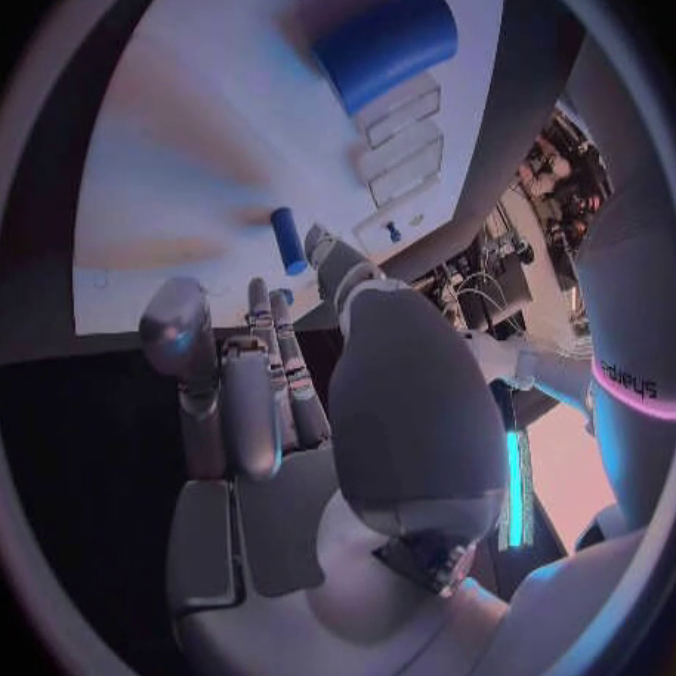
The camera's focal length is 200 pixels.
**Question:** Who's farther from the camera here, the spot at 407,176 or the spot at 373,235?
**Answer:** the spot at 373,235

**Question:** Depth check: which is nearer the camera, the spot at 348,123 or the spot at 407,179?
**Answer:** the spot at 348,123

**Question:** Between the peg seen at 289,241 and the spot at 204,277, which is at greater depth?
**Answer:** the spot at 204,277

